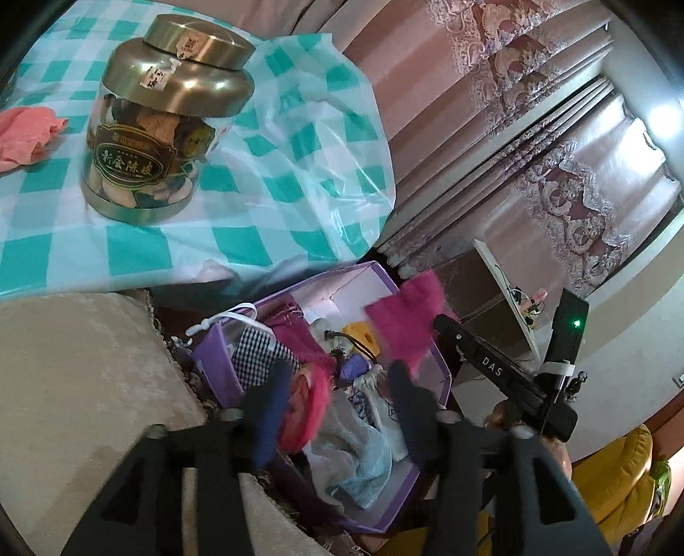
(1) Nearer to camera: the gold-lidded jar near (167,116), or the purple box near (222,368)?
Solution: gold-lidded jar
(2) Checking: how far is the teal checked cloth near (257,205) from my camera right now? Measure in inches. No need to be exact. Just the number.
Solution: 12
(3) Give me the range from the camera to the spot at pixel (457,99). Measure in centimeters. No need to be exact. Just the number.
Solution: 67
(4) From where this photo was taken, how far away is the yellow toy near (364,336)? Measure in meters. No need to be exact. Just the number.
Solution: 0.44
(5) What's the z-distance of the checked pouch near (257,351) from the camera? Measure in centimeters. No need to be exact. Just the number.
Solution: 21
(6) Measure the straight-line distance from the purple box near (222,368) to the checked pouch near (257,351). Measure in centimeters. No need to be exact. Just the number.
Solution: 4
